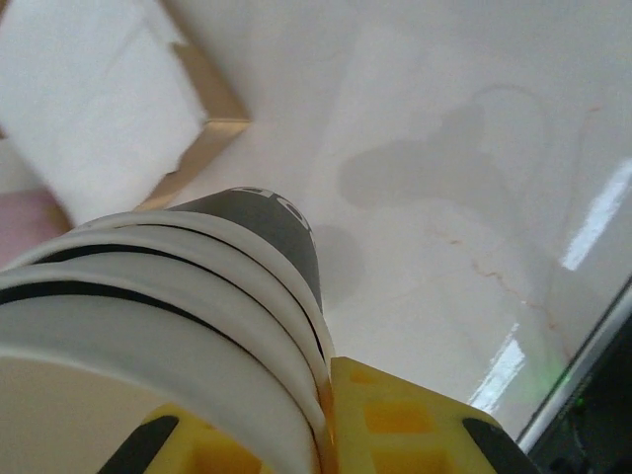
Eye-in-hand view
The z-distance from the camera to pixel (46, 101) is 34 centimetres.
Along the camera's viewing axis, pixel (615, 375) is 27 centimetres out.
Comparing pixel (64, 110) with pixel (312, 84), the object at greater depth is pixel (64, 110).
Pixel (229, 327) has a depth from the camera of 6 centimetres.
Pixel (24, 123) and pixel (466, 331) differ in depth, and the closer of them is pixel (466, 331).
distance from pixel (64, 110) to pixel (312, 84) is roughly 23 centimetres
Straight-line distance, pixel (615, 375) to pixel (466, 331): 10 centimetres.
